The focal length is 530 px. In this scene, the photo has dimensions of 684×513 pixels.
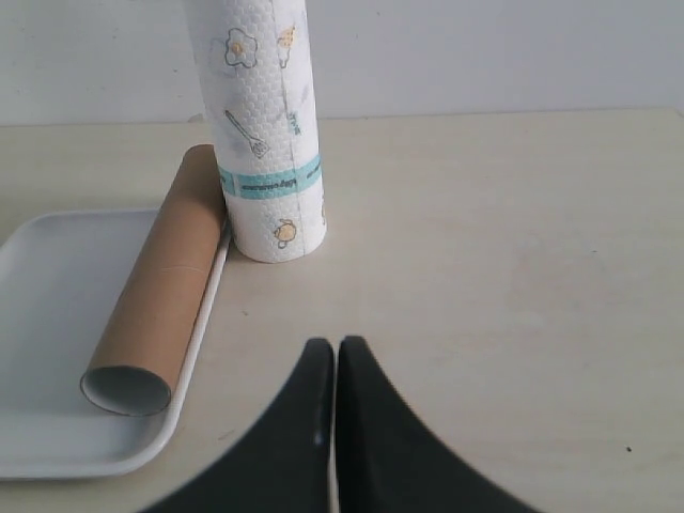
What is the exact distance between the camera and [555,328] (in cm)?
35.0

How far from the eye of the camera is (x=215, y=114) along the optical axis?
0.368 m

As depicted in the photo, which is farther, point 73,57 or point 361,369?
point 73,57

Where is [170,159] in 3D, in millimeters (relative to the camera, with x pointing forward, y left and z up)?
(587, 189, 82)

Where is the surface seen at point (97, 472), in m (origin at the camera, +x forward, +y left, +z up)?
(0.277, 0.126, -0.125)

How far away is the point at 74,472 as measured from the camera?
27.9 cm

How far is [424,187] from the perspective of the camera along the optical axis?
50.9 cm

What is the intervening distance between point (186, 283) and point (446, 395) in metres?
0.180

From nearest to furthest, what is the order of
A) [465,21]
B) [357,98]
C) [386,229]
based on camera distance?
[386,229], [465,21], [357,98]

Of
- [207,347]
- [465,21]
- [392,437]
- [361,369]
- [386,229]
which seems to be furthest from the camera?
[465,21]

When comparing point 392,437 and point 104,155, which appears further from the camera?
point 104,155

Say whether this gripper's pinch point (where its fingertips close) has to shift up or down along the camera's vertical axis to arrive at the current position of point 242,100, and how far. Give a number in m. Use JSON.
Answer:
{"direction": "up", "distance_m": 0.121}

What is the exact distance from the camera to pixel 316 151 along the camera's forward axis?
0.409m

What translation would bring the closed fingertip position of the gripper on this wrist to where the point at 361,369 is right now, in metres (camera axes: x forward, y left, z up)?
(-0.020, -0.005, 0.006)

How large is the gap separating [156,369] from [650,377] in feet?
0.939

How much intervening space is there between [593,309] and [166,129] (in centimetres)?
52.1

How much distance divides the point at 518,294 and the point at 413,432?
322 millimetres

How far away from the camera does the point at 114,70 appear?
63.9 centimetres

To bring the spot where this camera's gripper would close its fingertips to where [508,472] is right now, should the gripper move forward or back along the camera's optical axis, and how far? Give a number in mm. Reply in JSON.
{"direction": "forward", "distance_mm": 151}

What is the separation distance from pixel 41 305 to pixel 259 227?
0.171m

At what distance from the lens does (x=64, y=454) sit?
295mm

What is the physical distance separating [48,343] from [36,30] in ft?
1.409

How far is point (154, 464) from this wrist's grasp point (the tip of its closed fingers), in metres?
0.214

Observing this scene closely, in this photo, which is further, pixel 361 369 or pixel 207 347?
pixel 207 347

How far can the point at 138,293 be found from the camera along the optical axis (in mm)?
333

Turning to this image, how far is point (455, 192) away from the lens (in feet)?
1.630

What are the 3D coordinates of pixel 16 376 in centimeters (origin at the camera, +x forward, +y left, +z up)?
(34.2, 20.8, -9.2)
